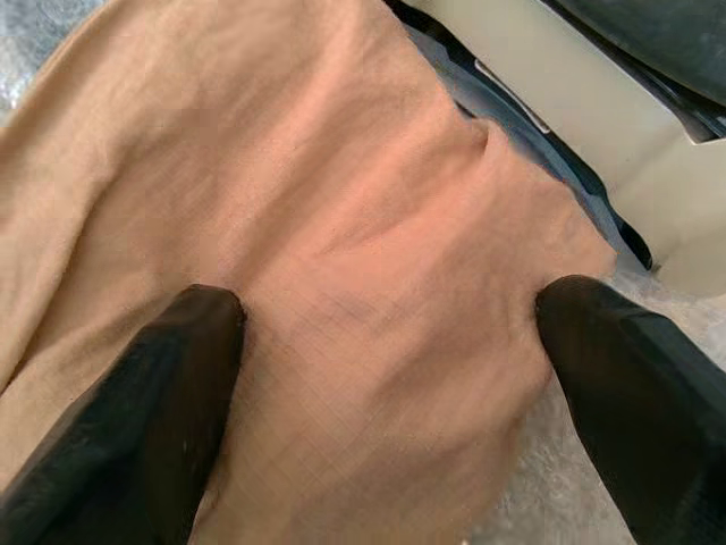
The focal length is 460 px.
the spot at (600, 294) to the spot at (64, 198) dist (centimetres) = 11
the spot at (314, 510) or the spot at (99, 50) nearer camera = spot at (314, 510)
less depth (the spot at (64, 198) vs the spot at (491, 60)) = spot at (64, 198)
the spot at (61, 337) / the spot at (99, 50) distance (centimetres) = 6
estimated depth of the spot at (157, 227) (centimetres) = 10
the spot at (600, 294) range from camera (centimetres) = 9
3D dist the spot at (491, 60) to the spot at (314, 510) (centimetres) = 44
